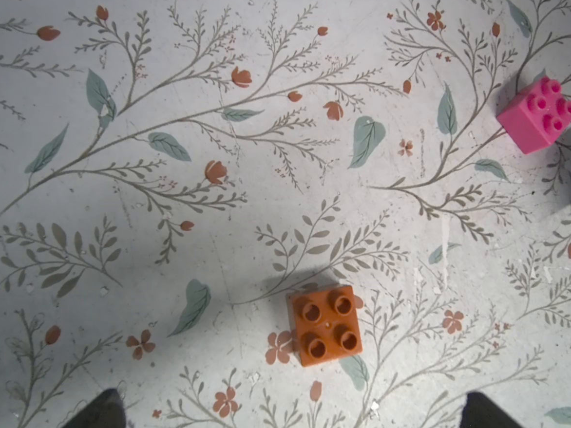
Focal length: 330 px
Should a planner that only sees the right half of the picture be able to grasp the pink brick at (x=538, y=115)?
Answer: yes
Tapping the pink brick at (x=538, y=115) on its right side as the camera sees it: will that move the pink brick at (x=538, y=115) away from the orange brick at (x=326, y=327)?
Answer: no
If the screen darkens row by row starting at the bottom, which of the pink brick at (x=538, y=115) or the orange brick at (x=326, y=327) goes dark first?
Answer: the orange brick
